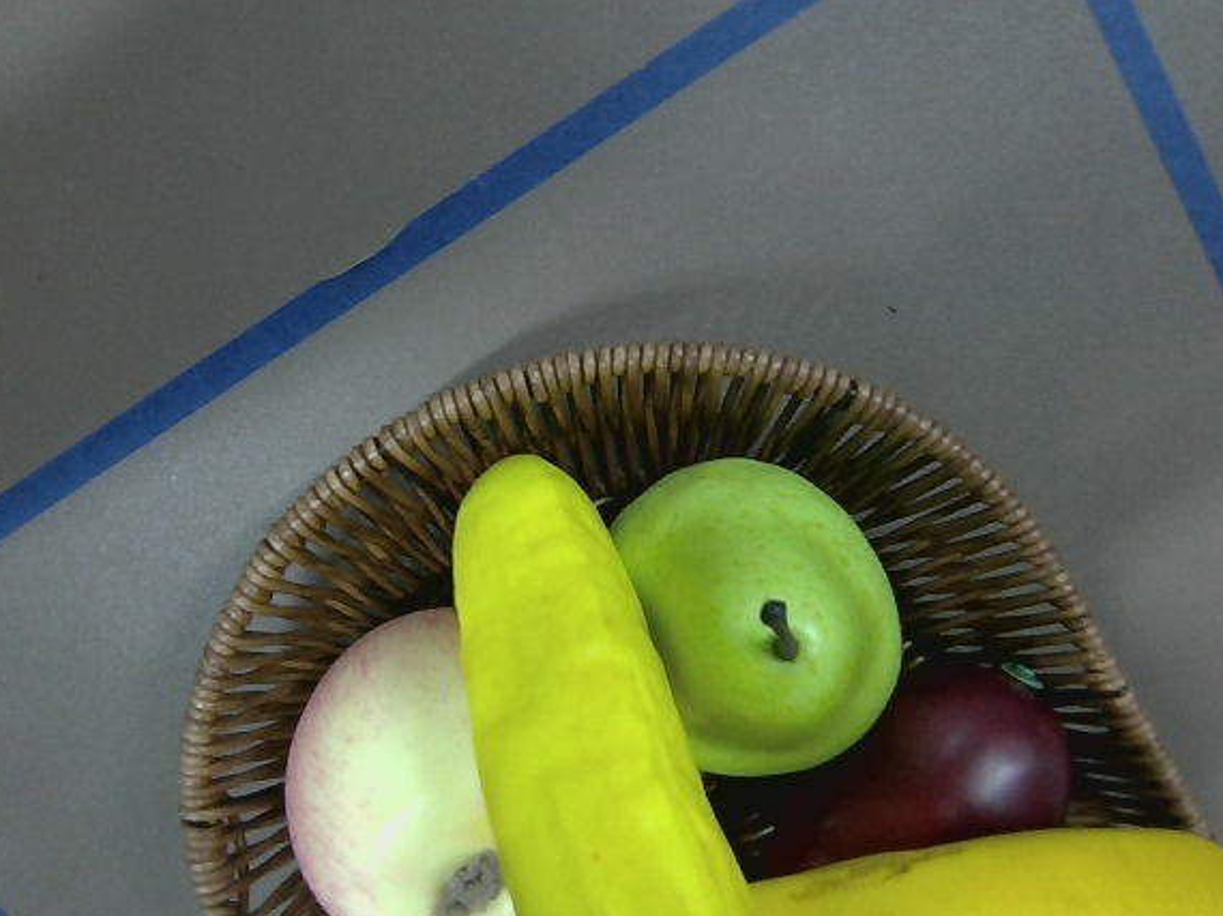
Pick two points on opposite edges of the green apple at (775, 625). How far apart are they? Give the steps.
Real size ~ 7.0 cm
Edge pixels: (714, 459), (825, 759)
Apparent size = sqrt((825 - 714)**2 + (759 - 459)**2) = 320 px
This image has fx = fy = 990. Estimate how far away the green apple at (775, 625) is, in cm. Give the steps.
Depth = focal length * real size / apparent size = 990 * 7.0 / 320 = 21.7 cm
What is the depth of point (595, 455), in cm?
24.6
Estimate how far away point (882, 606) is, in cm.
21.5
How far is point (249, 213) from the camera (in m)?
0.251
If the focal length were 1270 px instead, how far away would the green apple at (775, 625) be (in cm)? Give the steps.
Depth = focal length * real size / apparent size = 1270 * 7.0 / 320 = 27.8 cm
